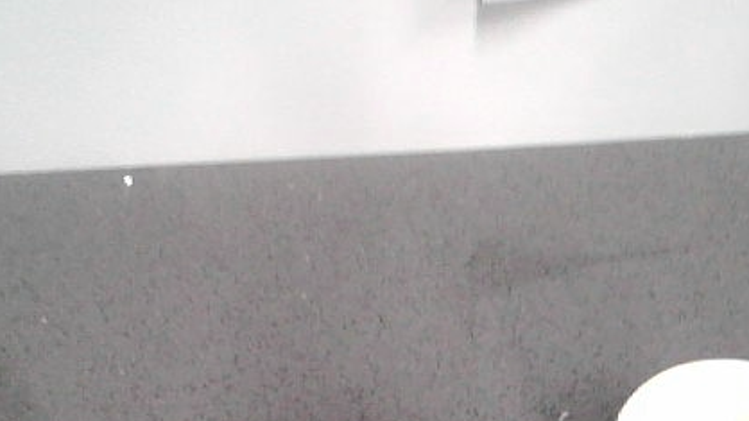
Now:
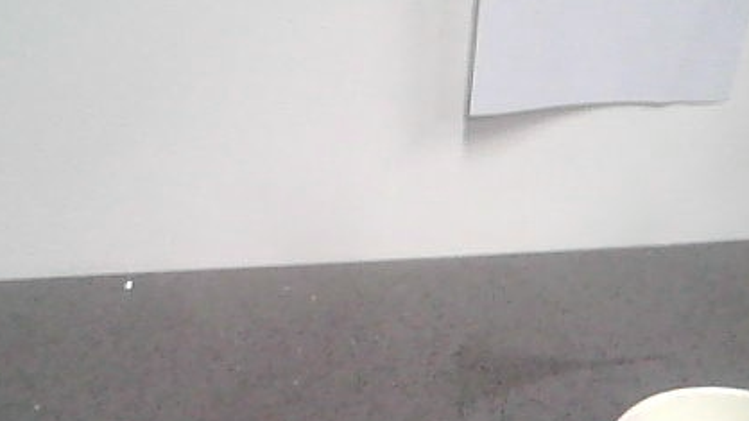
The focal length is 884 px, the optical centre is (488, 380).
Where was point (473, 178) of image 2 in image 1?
[488, 65]
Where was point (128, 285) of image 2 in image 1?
[128, 181]
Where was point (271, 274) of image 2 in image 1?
[276, 169]
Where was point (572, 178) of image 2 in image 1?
[593, 65]
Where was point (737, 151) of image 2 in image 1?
out of view
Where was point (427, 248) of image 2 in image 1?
[438, 139]
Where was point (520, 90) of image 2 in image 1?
out of view
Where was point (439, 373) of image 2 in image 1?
[450, 287]
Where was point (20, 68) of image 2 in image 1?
out of view
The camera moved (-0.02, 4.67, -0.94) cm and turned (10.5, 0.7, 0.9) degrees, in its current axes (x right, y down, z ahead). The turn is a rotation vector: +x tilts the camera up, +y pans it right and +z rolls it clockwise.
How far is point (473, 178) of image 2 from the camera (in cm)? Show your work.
In image 1: (488, 65)
Lens distortion: small
Without the rotation = (488, 65) rotated by (-10.5, -0.7, -0.9) degrees = (474, 238)
Shift in y = 238 - 178 = 60 px
Pixels from centre = 238 - 380 = -142 px
Depth = (focal length * move down - pixels from centre * move ahead) / shift = (884 * 4.67 - (-142) * (-0.94)) / 60 = (4128.28 - 133.48) / 60 = 3994.8 / 60 = 66.6 cm
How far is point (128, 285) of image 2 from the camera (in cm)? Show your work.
In image 1: (128, 181)
Lens distortion: small
Without the rotation = (128, 181) rotated by (-10.5, -0.7, -0.9) degrees = (122, 351)
Shift in y = 351 - 285 = 66 px
Pixels from centre = 351 - 380 = -29 px
Depth = (focal length * move down - pixels from centre * move ahead) / shift = (884 * 4.67 - (-29) * (-0.94)) / 66 = (4128.28 - 27.26) / 66 = 4101.02 / 66 = 62.1 cm
